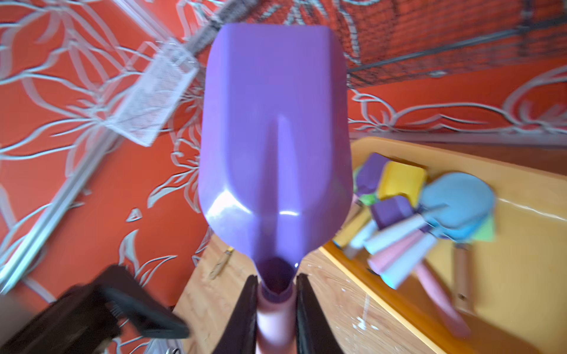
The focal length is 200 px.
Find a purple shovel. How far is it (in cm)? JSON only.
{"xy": [276, 171], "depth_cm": 6.9}
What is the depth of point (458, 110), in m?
0.371
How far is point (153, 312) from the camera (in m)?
0.169
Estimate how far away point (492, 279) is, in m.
0.279
